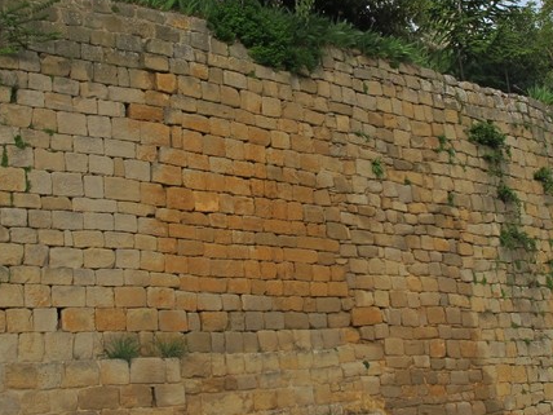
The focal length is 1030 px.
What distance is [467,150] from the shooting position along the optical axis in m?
13.9

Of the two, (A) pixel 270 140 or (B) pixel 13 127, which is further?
(A) pixel 270 140

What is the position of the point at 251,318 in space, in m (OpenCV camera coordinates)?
(-0.26, 1.12, 10.52)

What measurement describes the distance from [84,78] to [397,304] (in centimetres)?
470

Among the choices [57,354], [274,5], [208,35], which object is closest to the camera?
[57,354]

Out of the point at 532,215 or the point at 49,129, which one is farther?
the point at 532,215

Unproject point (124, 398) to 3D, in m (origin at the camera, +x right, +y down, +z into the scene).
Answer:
(-1.34, 1.68, 9.19)

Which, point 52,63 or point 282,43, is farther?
point 282,43

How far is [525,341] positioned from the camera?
45.6 ft

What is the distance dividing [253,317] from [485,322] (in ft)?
13.3

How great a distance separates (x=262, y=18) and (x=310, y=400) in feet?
13.6

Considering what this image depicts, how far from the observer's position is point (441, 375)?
41.0ft

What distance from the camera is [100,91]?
388 inches

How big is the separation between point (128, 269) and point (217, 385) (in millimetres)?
1419

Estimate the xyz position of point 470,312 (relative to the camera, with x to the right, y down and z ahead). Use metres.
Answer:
(2.47, 1.33, 13.21)

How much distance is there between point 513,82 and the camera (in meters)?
20.3

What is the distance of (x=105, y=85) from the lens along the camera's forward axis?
9.89 meters

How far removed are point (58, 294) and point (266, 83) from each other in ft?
11.6

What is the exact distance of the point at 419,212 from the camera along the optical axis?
508 inches

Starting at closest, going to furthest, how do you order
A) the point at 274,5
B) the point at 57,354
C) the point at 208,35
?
the point at 57,354, the point at 208,35, the point at 274,5

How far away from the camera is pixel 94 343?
9258 millimetres

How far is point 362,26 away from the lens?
14.9 m

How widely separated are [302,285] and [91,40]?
3.43 metres
